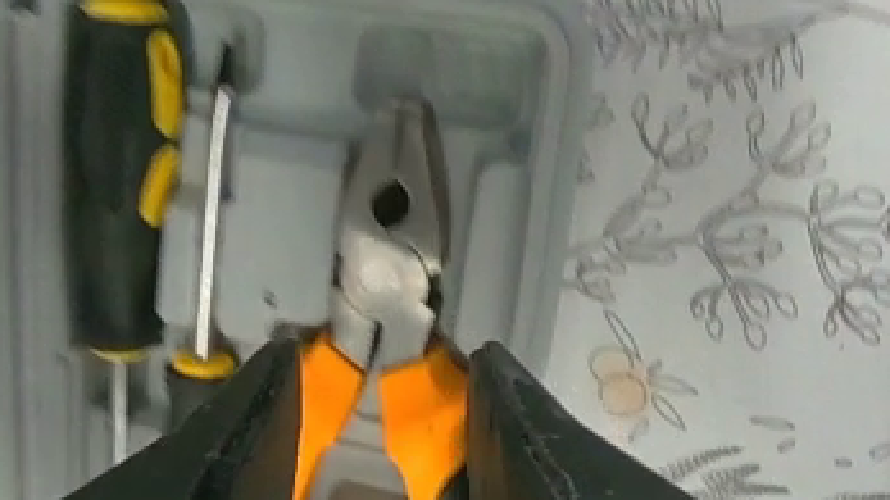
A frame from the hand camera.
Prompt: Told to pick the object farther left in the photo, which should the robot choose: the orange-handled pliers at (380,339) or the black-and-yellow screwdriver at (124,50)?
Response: the black-and-yellow screwdriver

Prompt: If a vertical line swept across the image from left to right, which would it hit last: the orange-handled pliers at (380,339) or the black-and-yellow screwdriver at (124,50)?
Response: the orange-handled pliers

